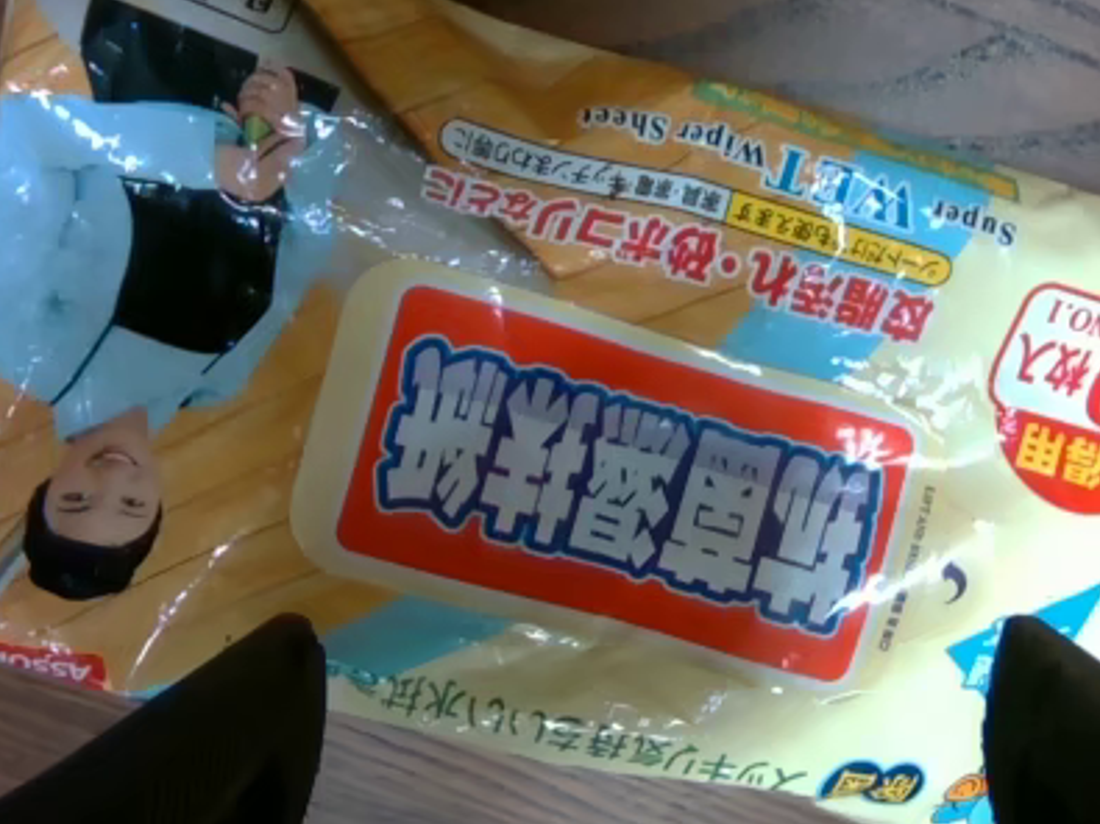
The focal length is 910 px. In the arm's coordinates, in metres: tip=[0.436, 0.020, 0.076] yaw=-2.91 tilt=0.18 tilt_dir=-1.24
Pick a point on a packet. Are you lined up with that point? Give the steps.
Packet: at (530, 360)
Spot straight below the gripper: (641, 482)
Offset right in the image ≈ -0.017 m
Offset up in the image ≈ 0.019 m
Image right, in the arm's axes = (cos(yaw), sin(yaw)) = (cos(-2.91), sin(-2.91)) = (-0.973, -0.230)
Image up, in the arm's axes = (-sin(yaw), cos(yaw)) = (0.230, -0.973)
Move = offset right × image right + offset up × image up = -0.017 × (-0.973, -0.230) + 0.019 × (0.230, -0.973) = (0.021, -0.015) m
Target = tip + move = (0.436, 0.020) + (0.021, -0.015) = (0.457, 0.005) m
Distance to move = √(0.021² + (-0.015)²) = 0.026 m
Lined up (within 0.02 m)? 0.026 ≥ 0.02, so no
